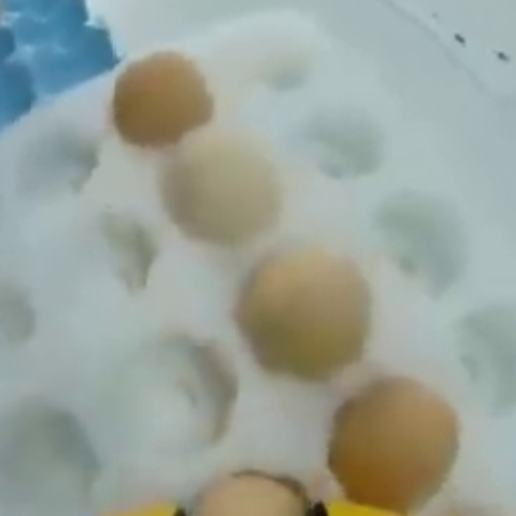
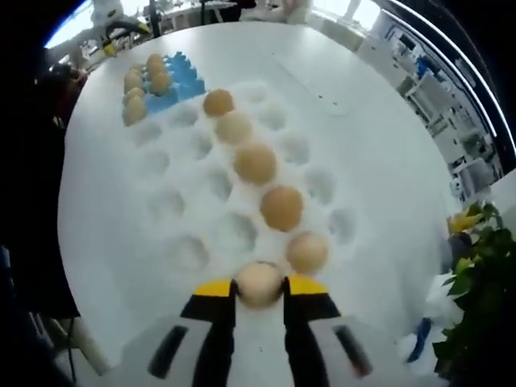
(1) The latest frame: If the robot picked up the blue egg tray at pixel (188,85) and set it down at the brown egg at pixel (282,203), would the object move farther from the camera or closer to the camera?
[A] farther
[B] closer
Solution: [B]
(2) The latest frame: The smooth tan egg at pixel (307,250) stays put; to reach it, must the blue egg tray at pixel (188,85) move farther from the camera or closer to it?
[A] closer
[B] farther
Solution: [A]
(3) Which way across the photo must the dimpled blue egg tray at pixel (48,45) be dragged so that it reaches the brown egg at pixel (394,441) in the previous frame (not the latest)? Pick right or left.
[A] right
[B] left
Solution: [A]
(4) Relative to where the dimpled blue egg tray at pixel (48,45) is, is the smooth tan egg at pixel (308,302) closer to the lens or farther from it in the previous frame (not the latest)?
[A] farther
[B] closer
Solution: [B]
